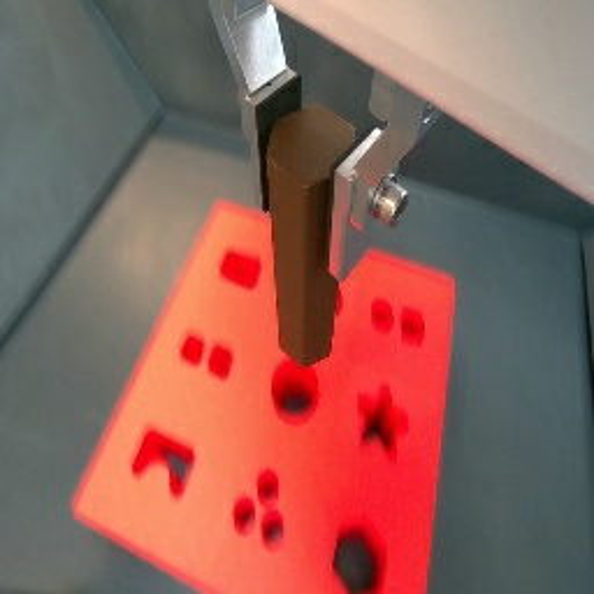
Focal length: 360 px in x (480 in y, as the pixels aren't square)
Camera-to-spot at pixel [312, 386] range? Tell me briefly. It's roughly 11.6 inches from the lens.
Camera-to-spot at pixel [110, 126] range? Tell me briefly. It's roughly 18.2 inches from the lens.
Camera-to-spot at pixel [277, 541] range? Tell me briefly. It's roughly 10.1 inches from the lens.
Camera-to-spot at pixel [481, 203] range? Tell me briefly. It's roughly 16.5 inches from the lens.
